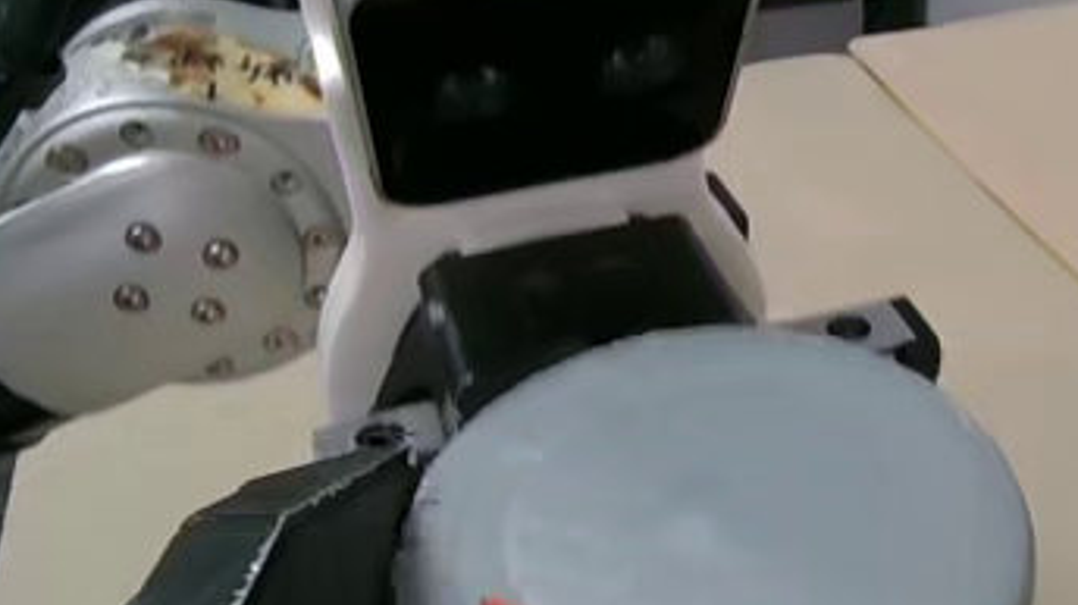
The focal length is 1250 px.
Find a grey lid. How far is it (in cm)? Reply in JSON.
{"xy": [759, 509], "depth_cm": 9.3}
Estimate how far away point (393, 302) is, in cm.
15.5
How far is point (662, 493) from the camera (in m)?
0.095
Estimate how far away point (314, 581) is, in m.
0.074
